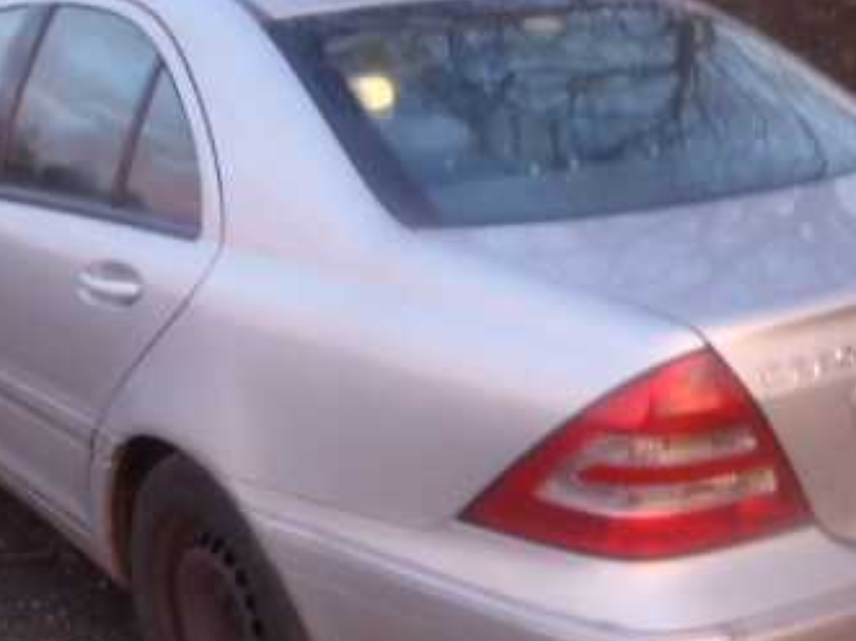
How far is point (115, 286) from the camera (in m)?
2.280
